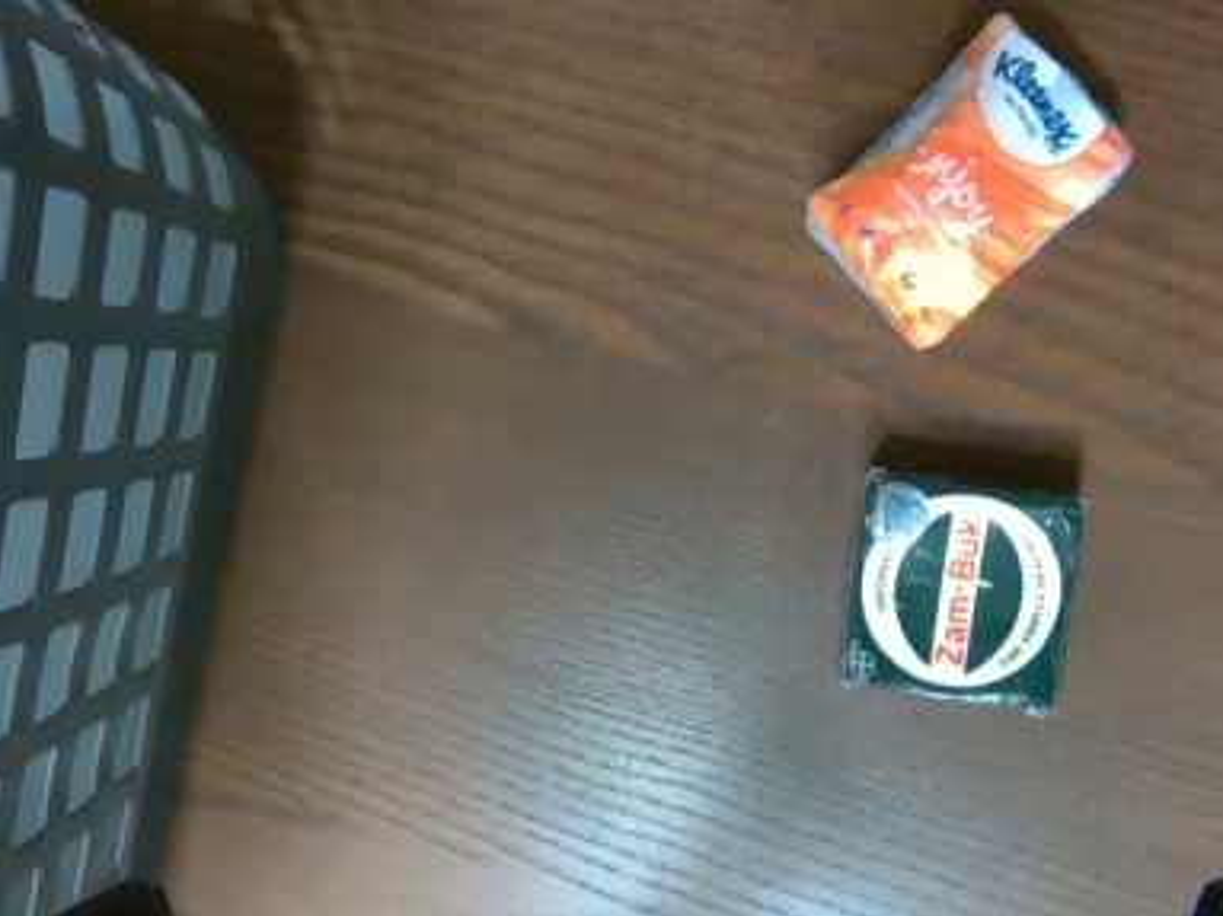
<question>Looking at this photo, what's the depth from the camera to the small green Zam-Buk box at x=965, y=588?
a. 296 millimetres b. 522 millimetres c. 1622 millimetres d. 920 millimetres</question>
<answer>a. 296 millimetres</answer>
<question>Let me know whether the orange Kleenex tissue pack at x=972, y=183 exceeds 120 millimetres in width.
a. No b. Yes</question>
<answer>a. No</answer>
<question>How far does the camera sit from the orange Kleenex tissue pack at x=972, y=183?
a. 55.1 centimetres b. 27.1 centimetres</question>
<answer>b. 27.1 centimetres</answer>
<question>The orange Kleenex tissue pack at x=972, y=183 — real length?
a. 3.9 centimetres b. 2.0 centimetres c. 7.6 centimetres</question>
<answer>c. 7.6 centimetres</answer>
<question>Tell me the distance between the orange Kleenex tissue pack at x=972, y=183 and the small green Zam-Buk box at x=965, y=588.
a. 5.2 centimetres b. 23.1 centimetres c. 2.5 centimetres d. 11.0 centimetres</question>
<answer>d. 11.0 centimetres</answer>
